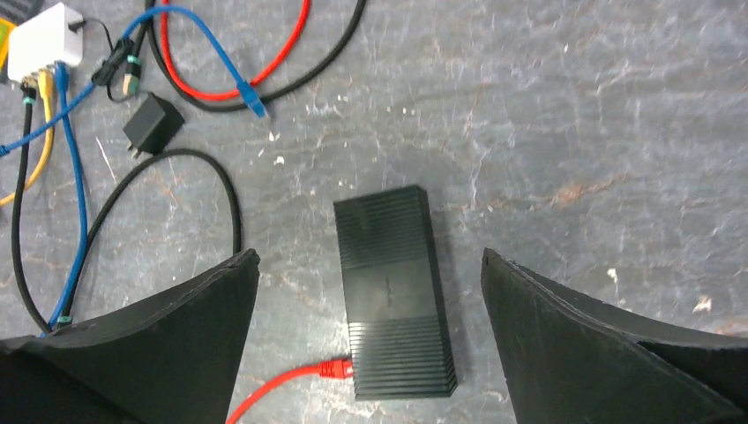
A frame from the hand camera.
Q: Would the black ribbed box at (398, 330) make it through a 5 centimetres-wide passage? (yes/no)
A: no
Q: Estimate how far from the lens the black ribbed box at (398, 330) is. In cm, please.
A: 25.4
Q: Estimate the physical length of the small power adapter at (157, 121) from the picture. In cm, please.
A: 5.9
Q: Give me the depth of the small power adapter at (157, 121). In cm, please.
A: 36.6
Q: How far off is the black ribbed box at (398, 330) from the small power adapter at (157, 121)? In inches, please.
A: 11.9
